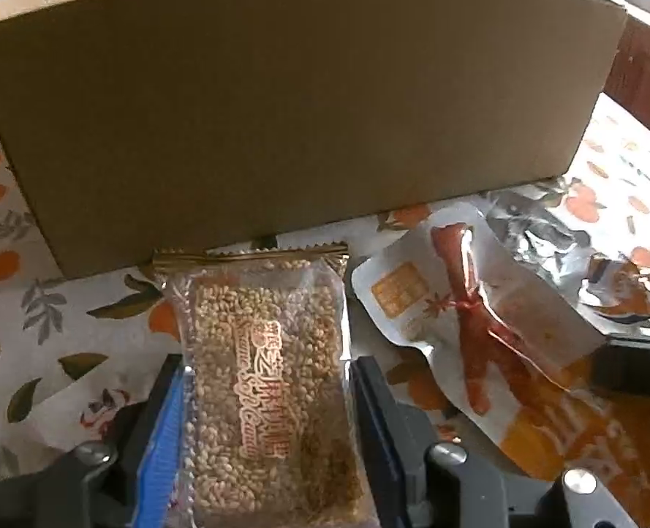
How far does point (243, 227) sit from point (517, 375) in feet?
0.427

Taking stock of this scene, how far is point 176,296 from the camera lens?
0.125 metres

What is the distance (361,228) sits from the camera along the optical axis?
217 millimetres

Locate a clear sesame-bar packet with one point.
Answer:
[265,397]

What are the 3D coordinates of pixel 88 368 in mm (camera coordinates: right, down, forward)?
(-90, 42, 153)

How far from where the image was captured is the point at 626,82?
3.676 feet

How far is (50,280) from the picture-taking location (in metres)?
0.180

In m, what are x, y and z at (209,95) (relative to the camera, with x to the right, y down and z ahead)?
(-0.038, -0.057, 0.140)

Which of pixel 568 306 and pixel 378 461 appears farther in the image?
pixel 568 306

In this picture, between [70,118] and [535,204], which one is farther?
[535,204]

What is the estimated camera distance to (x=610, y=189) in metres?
0.266

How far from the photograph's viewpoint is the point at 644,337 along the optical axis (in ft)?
0.447

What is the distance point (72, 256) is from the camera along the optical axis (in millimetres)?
171

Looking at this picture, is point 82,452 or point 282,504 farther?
point 282,504

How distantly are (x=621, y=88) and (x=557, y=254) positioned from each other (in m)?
1.411

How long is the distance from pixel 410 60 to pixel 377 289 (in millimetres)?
91

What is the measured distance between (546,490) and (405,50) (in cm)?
14.9

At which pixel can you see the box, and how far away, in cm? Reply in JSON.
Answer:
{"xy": [291, 88], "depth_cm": 15.1}

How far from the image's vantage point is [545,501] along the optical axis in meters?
0.070
